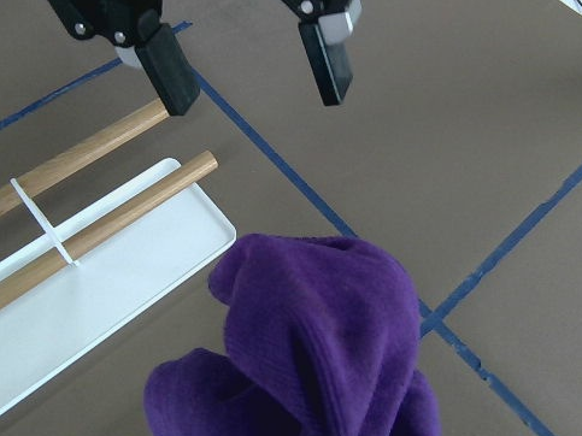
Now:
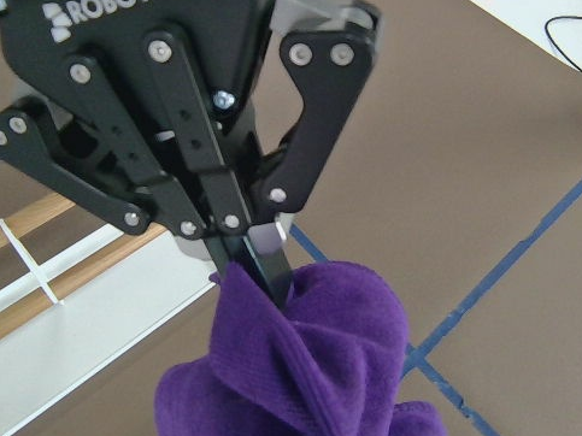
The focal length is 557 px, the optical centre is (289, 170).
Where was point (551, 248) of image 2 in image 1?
[573, 211]
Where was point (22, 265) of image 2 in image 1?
[37, 226]
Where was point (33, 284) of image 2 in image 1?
[48, 245]
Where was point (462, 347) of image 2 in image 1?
[480, 310]
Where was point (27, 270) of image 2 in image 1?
[42, 231]
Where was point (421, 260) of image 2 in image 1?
[439, 223]
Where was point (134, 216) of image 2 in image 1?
moved
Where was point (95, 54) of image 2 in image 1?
moved
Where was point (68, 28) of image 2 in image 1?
moved
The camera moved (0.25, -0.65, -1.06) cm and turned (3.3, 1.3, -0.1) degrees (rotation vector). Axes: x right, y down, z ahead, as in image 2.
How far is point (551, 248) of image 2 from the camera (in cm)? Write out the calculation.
Match in image 1: (573, 211)
Lens distortion: small
With the camera's turn undone = (573, 211) rotated by (-3.3, -1.3, 0.1) degrees = (559, 243)
Shift in x = 559 − 551 = 8 px, too small to triangulate
Depth ≈ 53.1 cm
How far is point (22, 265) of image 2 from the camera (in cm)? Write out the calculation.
Match in image 1: (37, 226)
Lens distortion: small
With the camera's turn undone = (37, 226) rotated by (-3.3, -1.3, 0.1) degrees = (20, 259)
Shift in y = 259 − 265 = -6 px, too small to triangulate
Depth ≈ 49.6 cm
